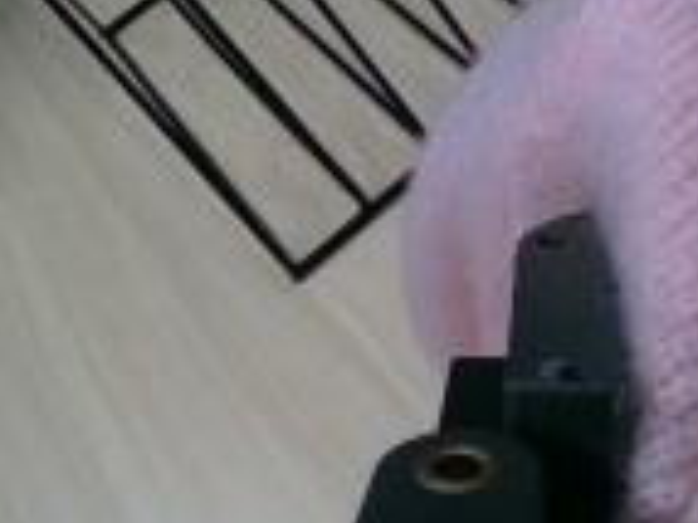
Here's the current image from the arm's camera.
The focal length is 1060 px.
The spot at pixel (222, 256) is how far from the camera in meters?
Maybe 0.393 m.
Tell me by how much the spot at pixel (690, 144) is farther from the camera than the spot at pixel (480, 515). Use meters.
Roughly 0.020 m farther from the camera.
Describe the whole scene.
A pale surface with a faint wood grain fills the background, and a black frame of thin bars sits at the top. A pink knitted item takes up the right side, partly behind black gripper parts at the lower right. The image is somewhat blurry.
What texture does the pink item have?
It has a soft, ribbed knit texture.
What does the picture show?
A black gripper is up against a pink knitted item, with a black wire frame on a pale wood-look surface behind it.
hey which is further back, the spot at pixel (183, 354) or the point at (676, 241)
I think the spot at pixel (183, 354).
